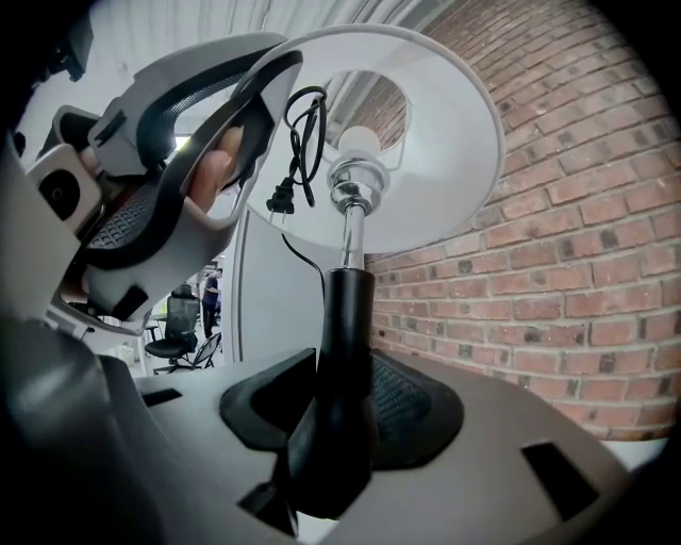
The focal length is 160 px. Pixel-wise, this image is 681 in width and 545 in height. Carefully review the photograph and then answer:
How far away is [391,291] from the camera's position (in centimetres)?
65.7

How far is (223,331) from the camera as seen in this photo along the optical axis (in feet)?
1.42

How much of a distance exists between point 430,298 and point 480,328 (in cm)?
18.0

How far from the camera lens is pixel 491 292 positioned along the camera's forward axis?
1.034 feet

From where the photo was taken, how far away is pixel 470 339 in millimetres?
348

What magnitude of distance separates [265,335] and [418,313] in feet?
1.75

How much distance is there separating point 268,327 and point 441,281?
0.58 metres

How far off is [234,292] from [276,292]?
5.49 inches

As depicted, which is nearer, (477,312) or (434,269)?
(477,312)

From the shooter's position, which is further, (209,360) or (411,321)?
(209,360)

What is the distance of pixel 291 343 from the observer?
533 millimetres

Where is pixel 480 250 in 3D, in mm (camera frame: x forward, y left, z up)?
(344, -364, 56)

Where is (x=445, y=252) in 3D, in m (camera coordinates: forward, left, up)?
(0.442, -0.317, 0.058)

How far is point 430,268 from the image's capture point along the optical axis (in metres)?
0.49

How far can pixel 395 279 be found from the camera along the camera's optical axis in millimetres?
637

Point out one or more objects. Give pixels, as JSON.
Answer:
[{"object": "bulb", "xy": [359, 145]}, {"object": "black stem", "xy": [347, 340]}]

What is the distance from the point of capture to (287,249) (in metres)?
0.57

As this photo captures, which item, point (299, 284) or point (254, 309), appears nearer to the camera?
point (254, 309)
